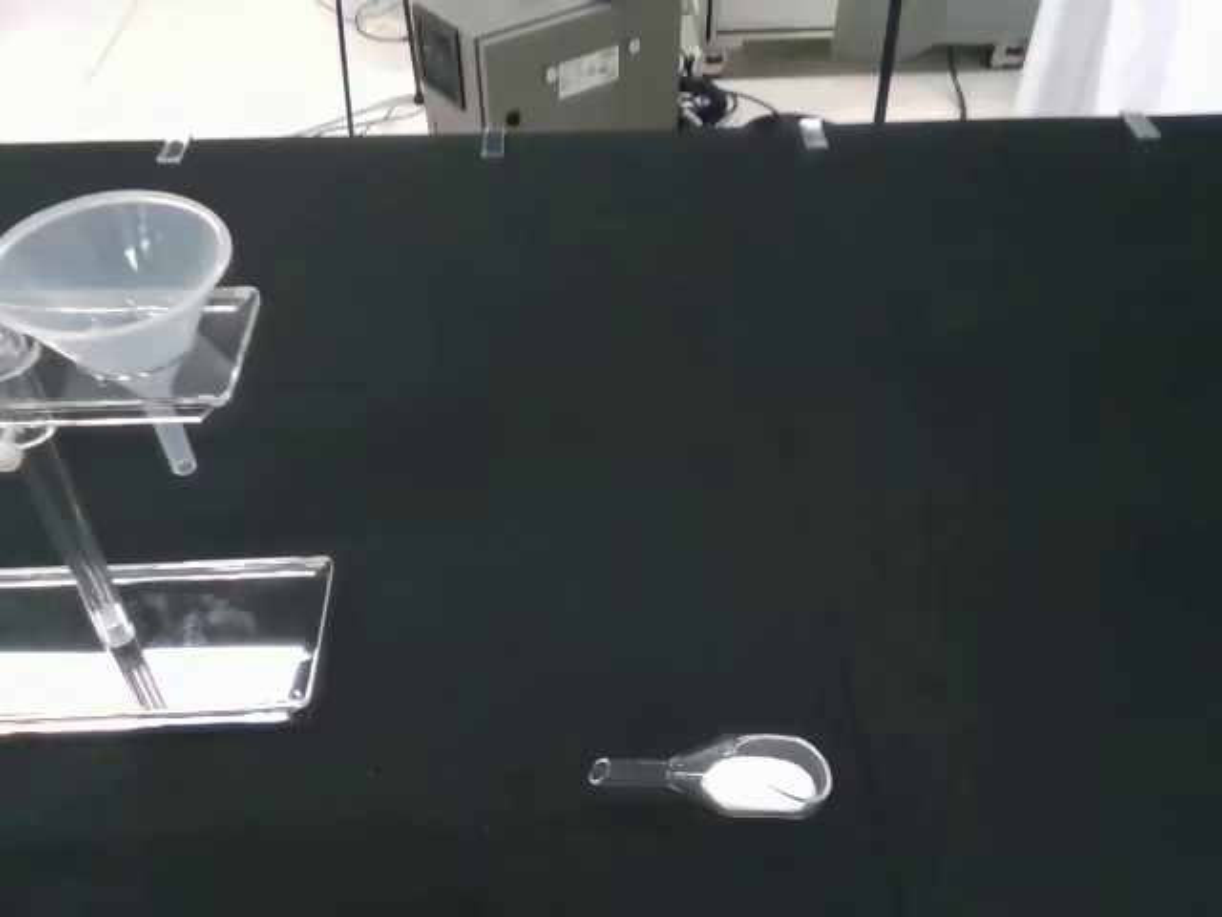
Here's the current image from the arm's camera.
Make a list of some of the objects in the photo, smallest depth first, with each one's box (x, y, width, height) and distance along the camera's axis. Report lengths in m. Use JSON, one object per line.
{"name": "translucent plastic funnel", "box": [0, 191, 231, 187], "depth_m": 0.465}
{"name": "clear glass tube", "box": [21, 439, 143, 270], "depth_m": 0.514}
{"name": "white powder", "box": [701, 757, 116, 57], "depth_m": 0.519}
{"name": "clear glass scoop", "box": [588, 734, 244, 86], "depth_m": 0.521}
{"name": "clear acrylic stand", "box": [0, 288, 332, 448], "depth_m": 0.582}
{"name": "gray metal box", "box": [412, 0, 268, 134], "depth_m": 1.613}

